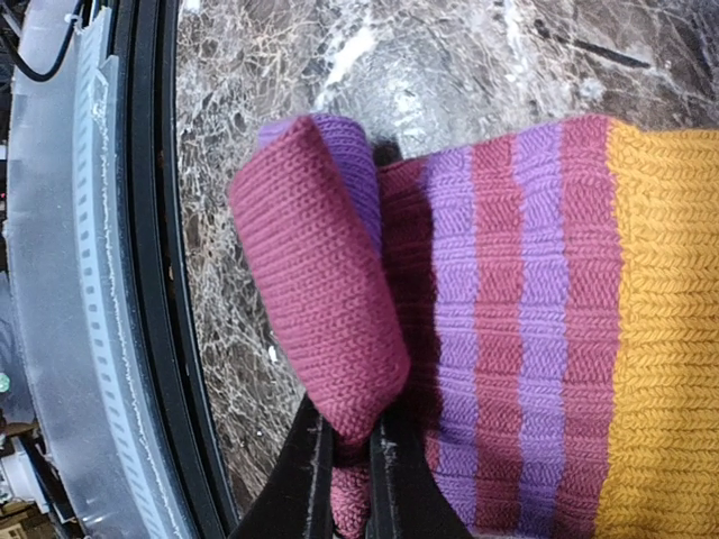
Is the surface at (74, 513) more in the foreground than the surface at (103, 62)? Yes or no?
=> No.
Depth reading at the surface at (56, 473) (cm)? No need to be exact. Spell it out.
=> Forty-eight centimetres.
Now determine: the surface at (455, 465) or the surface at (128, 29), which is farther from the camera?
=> The surface at (128, 29).
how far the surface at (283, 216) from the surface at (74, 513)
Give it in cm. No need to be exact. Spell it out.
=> Seventy centimetres.
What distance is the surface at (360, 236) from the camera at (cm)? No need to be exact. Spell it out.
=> Seven centimetres.
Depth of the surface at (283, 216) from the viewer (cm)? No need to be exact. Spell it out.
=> Six centimetres.
